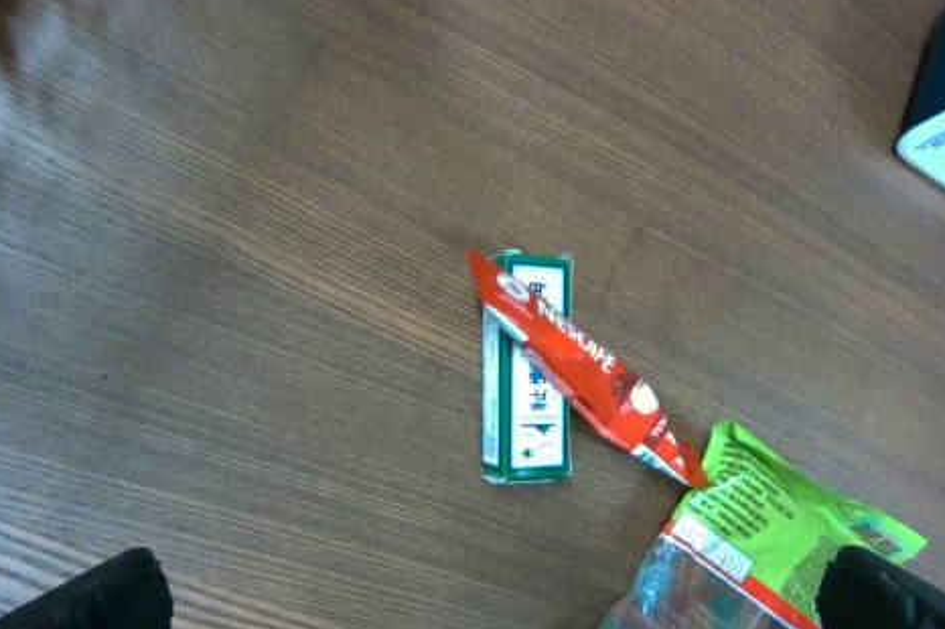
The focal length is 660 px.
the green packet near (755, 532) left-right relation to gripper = right
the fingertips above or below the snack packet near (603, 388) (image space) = below
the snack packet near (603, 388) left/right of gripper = right
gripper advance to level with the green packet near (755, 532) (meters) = 0.174
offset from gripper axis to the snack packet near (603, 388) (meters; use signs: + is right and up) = [0.045, -0.067]
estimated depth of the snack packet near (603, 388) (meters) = 0.283
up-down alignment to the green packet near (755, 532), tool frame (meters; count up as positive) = -0.144
